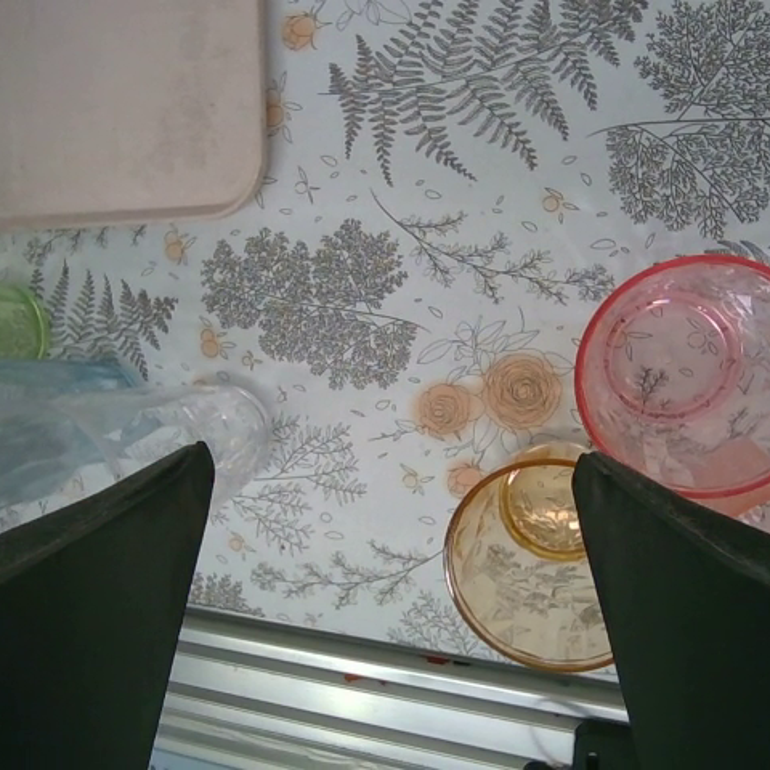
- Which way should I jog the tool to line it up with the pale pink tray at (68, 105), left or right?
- Hmm, left.
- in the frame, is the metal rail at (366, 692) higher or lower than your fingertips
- The metal rail at (366, 692) is lower in the frame.
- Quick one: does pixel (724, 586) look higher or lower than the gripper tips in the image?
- Pixel (724, 586) is lower in the image.
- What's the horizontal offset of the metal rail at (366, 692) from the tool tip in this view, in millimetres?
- 18 millimetres to the left, approximately.
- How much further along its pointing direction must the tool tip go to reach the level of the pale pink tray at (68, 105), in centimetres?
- Roughly 28 centimetres.
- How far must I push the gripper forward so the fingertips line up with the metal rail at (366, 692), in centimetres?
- Roughly 2 centimetres.
